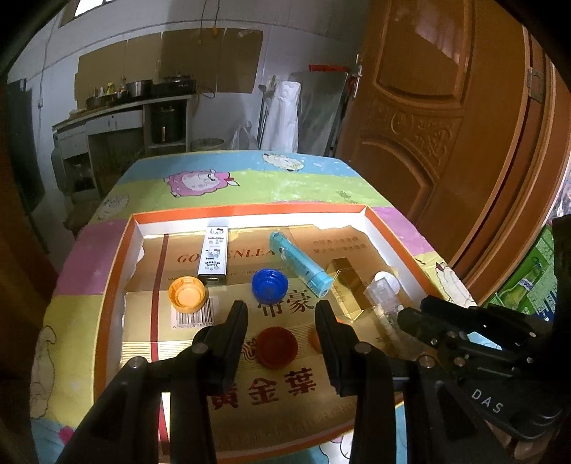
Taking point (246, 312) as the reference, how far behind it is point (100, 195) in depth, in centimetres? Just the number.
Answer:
118.8
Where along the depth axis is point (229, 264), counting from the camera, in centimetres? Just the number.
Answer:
20.8
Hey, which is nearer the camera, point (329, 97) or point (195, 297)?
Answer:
point (195, 297)
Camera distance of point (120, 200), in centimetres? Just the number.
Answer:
27.4
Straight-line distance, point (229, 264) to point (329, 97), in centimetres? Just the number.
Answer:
136.3
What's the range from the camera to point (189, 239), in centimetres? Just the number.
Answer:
22.7
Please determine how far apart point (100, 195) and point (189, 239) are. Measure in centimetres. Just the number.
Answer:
181.8
